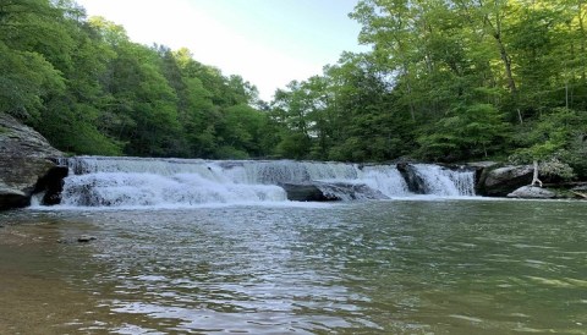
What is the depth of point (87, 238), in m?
6.719
